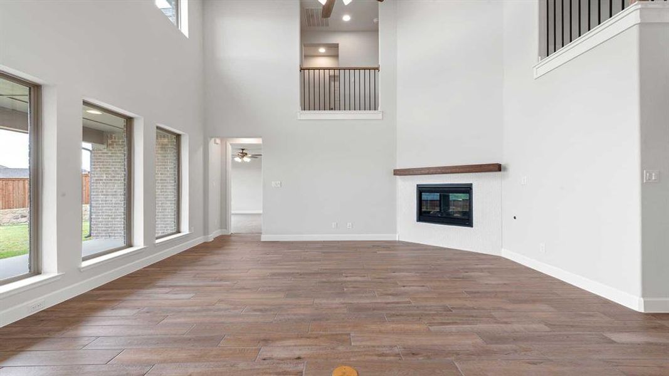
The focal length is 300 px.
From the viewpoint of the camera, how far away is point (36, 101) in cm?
292

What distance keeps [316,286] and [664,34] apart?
426 centimetres

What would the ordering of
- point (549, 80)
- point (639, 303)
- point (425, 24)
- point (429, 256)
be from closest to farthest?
point (639, 303), point (549, 80), point (429, 256), point (425, 24)

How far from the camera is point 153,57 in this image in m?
4.57

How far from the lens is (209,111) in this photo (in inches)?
255

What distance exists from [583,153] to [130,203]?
234 inches

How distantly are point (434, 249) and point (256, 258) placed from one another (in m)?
3.22

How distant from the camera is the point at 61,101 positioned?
9.91ft

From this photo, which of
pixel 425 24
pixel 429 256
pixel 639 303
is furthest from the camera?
pixel 425 24

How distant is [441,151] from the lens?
5727mm

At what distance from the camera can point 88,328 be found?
247 cm

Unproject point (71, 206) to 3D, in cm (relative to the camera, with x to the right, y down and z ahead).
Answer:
(-278, 20, 313)

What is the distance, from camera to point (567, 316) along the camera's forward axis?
2.68m

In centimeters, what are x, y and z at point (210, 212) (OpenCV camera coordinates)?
(-276, 54, 662)

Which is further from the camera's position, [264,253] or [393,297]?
[264,253]

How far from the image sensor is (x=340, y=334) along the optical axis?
236cm

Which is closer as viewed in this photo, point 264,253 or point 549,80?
point 549,80

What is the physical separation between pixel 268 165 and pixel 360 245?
2.65m

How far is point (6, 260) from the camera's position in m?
2.74

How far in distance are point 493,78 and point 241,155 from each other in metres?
8.97

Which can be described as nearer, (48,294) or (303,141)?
(48,294)

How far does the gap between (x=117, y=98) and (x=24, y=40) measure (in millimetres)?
1185

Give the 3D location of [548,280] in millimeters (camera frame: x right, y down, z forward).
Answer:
(2639, 1141, 3668)
